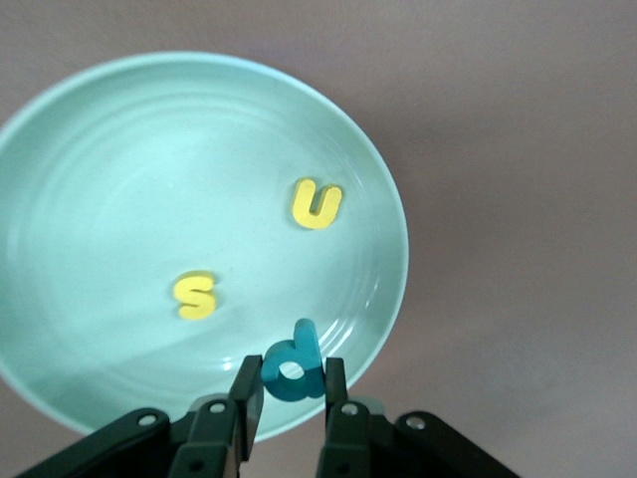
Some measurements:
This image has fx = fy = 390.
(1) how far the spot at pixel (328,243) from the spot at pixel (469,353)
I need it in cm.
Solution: Around 13.4 cm
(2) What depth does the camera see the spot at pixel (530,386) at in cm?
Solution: Around 28.7 cm
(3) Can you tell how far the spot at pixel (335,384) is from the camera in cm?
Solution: Around 13.4 cm
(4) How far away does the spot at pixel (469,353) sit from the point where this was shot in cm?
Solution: Around 26.3 cm
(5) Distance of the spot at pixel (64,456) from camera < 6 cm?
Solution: No
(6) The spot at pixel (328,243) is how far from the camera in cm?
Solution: Around 21.0 cm
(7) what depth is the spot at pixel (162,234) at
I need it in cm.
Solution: Around 18.9 cm
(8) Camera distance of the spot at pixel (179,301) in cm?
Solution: Around 20.1 cm
